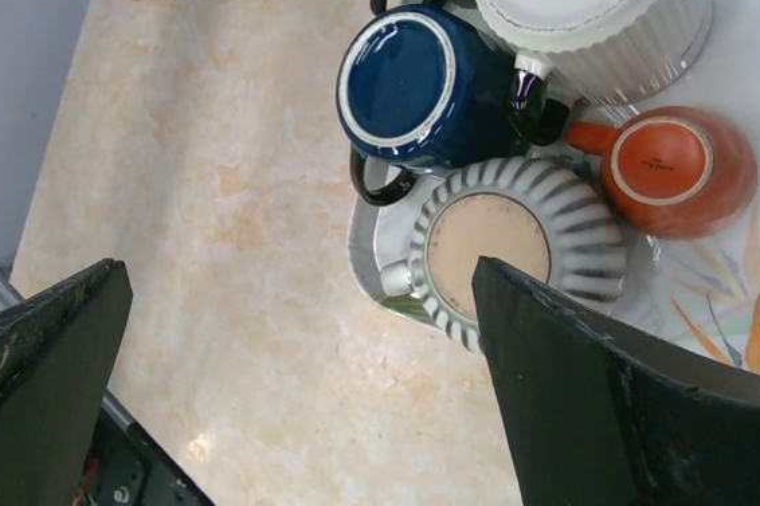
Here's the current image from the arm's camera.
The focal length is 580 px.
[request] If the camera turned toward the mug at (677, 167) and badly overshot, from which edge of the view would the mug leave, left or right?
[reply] left
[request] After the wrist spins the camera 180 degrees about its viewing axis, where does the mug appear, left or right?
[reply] left
